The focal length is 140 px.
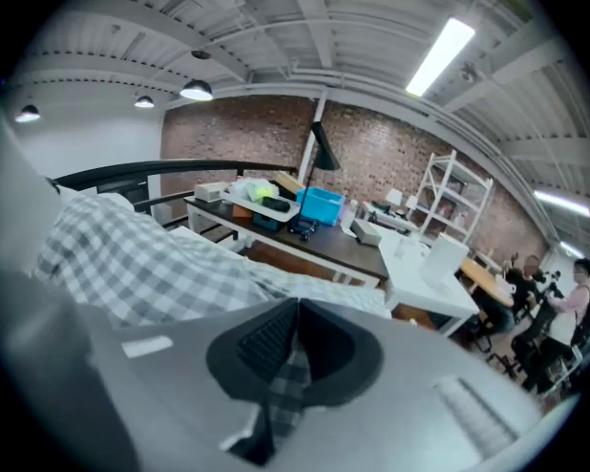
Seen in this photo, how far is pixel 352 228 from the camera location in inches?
34.94

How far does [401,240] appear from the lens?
68.6 centimetres

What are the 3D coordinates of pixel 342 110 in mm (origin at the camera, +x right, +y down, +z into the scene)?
(829, -2216, 1953)

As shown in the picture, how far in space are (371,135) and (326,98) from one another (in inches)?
41.60

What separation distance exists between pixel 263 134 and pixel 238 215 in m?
2.780

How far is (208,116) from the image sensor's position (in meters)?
2.769

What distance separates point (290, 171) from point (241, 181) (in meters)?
2.041

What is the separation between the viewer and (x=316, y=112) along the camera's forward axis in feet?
6.563

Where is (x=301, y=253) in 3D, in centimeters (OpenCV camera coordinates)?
(2.7, 7.8, 62.9)

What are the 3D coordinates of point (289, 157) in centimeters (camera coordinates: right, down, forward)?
(-10.9, -154.6, 259.7)

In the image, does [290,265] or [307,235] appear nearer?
[307,235]

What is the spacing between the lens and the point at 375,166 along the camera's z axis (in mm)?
2150

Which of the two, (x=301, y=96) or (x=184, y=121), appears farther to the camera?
(x=184, y=121)

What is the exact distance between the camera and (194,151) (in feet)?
10.802

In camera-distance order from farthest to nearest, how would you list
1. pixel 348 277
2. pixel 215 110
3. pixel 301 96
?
pixel 215 110, pixel 301 96, pixel 348 277

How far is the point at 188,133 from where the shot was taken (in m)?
3.145

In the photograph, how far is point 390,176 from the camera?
211.2cm

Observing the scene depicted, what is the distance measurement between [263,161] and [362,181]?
6.604 ft

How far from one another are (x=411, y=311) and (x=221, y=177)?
4482mm

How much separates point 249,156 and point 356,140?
221.9cm

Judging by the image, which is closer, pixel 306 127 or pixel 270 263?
pixel 270 263

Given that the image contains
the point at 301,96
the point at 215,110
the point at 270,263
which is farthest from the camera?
the point at 215,110

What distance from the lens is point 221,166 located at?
3.393 ft
